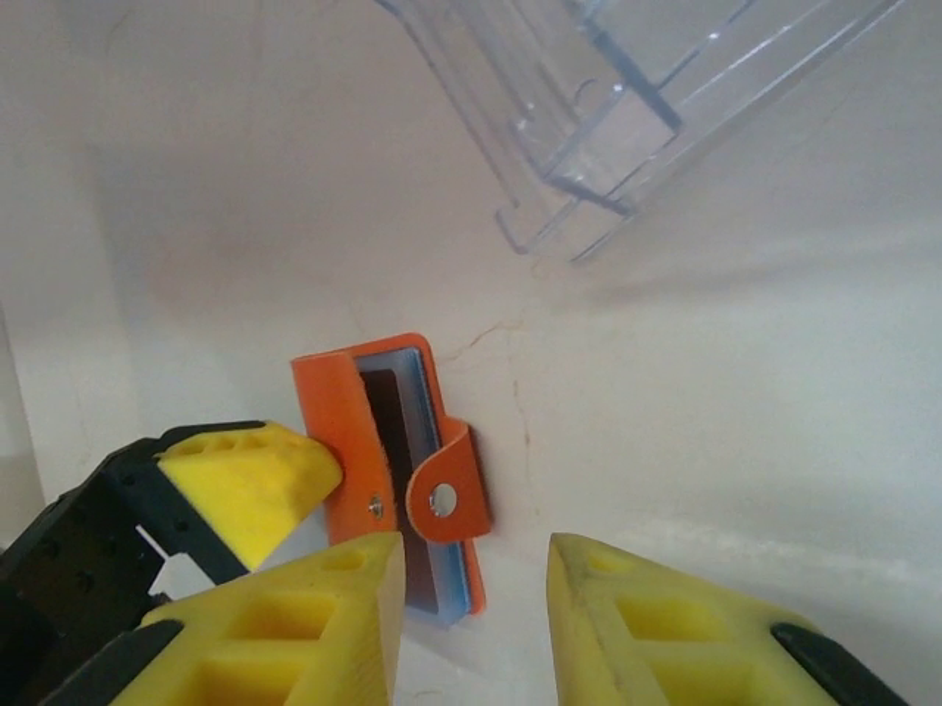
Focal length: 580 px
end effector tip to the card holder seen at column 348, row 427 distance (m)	0.128
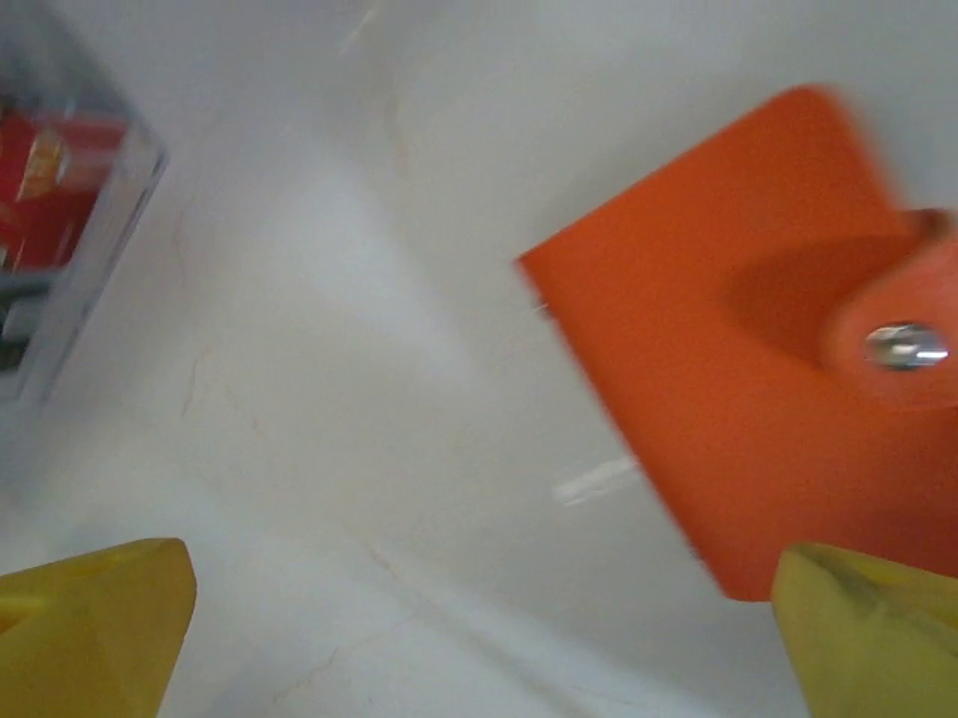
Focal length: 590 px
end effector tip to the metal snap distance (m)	0.083
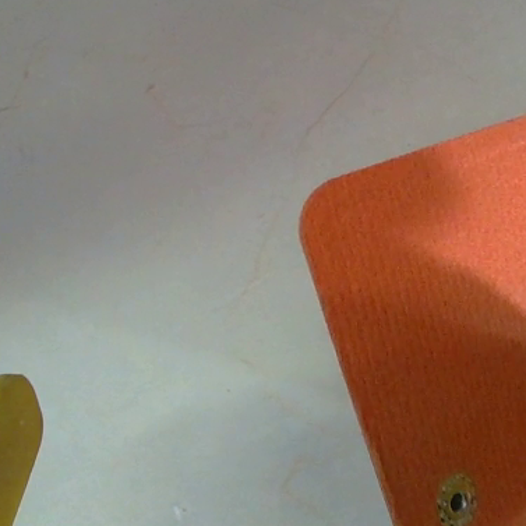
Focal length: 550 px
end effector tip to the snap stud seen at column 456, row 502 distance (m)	0.027
